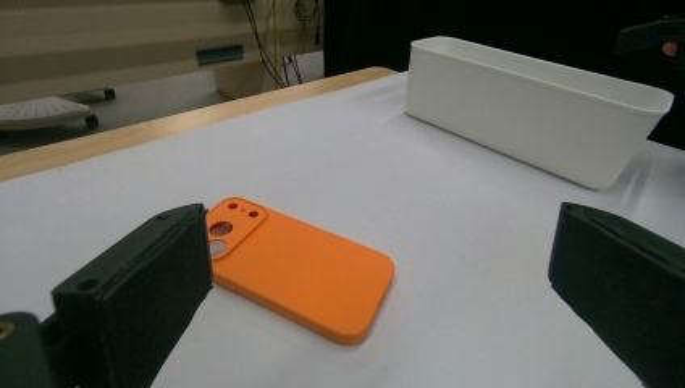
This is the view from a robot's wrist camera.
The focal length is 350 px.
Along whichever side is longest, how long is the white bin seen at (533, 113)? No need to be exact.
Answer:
roughly 26 centimetres
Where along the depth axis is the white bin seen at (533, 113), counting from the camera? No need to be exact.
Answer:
roughly 37 centimetres
